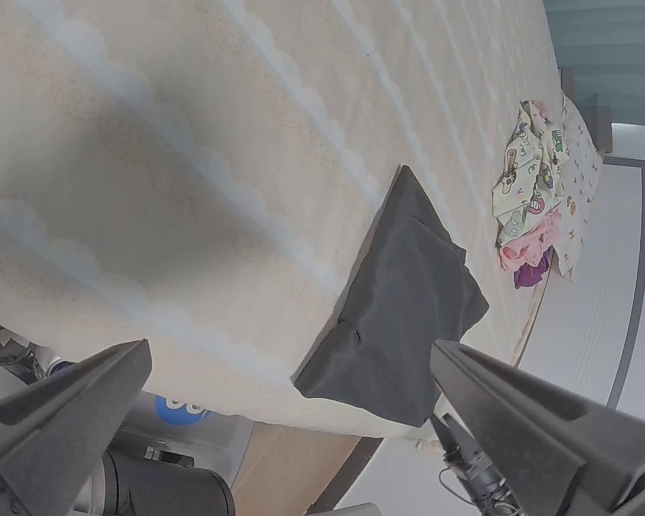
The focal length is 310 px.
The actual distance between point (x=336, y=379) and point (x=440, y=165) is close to 239 mm.
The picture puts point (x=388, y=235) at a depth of 238 mm.
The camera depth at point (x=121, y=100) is 104 mm.
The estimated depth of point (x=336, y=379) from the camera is 230 mm.
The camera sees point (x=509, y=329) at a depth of 883 mm.
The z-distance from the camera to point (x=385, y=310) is 246 mm.
